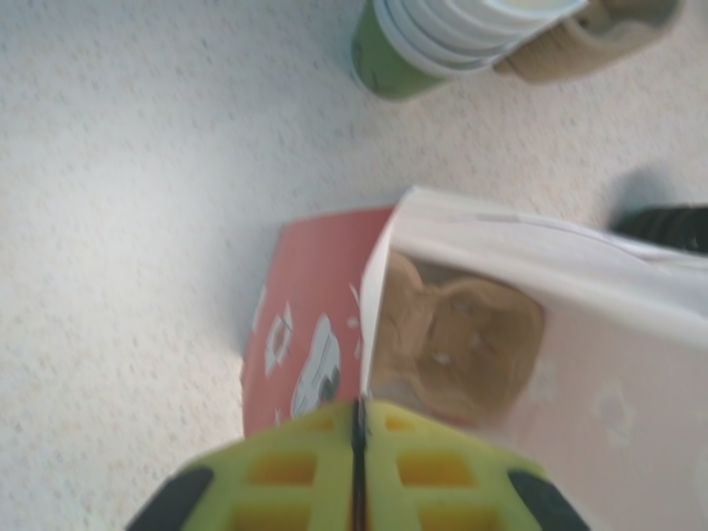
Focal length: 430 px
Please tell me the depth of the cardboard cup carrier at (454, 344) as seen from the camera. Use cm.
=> About 35.5 centimeters.
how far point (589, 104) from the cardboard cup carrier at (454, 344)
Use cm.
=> About 25.1 centimeters.
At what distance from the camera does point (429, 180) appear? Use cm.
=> About 35.2 centimeters.
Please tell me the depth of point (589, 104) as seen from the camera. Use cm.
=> About 38.7 centimeters.
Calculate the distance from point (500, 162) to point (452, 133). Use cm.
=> About 5.1 centimeters.
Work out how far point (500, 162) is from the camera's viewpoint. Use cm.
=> About 36.8 centimeters.
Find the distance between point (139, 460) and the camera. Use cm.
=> About 31.0 centimeters.
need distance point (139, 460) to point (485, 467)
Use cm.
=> About 32.3 centimeters.
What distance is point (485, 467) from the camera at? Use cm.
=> About 6.3 centimeters.
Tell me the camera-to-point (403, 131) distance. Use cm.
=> About 34.3 centimeters.
